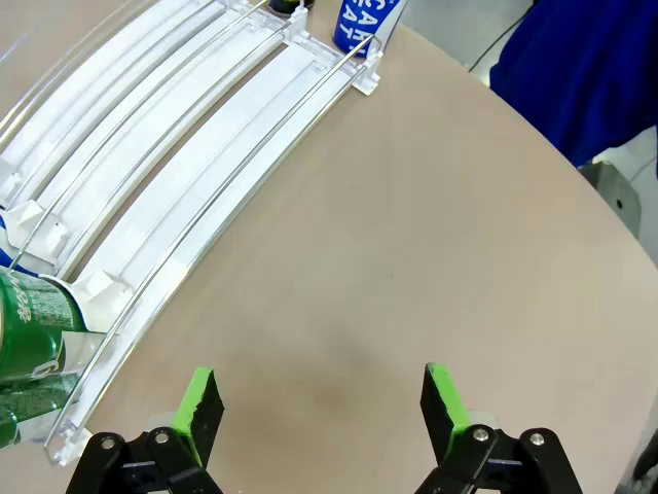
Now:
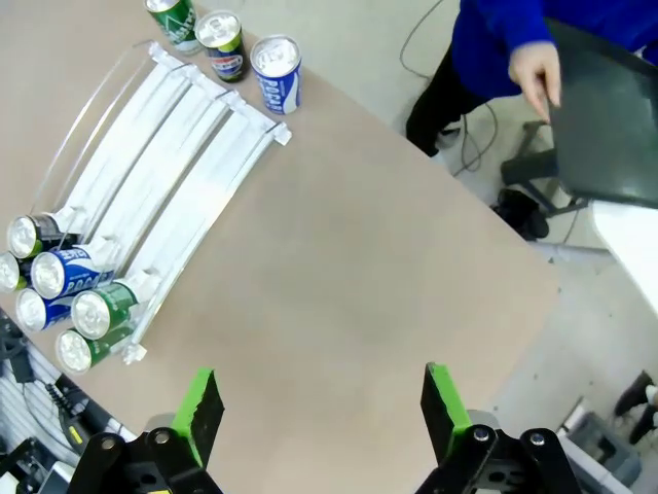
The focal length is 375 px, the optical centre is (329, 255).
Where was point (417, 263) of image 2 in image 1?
[555, 280]
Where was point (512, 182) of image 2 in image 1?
hidden
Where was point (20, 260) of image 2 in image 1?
out of view
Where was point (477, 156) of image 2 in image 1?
hidden
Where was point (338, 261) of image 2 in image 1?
[459, 276]
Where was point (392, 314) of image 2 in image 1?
[532, 359]
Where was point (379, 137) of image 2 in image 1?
[488, 107]
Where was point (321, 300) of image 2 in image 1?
[435, 342]
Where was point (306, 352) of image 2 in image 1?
[411, 438]
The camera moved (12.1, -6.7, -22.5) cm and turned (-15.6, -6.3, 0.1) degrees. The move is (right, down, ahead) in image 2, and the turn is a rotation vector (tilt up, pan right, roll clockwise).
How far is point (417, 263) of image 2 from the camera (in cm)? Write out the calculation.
In image 1: (555, 280)
Lens distortion: too large to triangulate
Estimated depth ≈ 49.6 cm
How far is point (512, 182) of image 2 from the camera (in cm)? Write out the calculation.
In image 1: hidden, so can't triangulate
Estimated depth ≈ 135.8 cm
